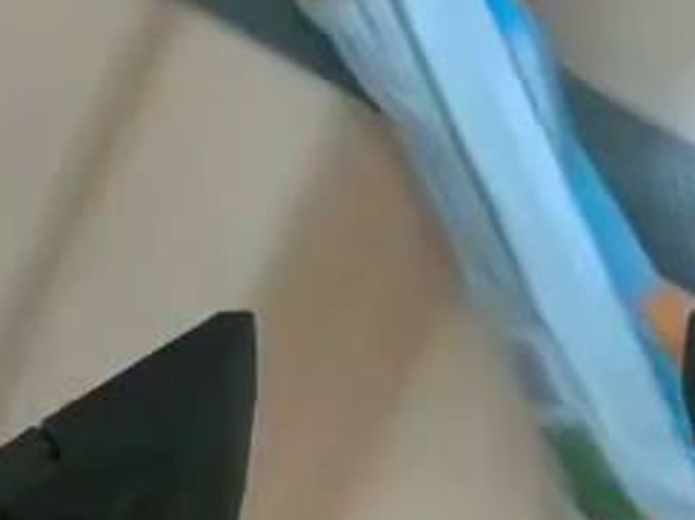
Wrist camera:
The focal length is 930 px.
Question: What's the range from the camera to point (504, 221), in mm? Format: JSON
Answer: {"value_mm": 161}

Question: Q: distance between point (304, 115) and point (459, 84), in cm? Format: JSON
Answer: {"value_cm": 3.6}

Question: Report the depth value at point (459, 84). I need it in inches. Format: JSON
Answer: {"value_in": 6.3}

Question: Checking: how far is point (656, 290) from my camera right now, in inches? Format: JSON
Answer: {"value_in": 6.9}

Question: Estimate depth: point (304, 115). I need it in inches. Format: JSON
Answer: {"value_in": 7.2}

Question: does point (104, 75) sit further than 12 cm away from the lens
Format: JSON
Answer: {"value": true}

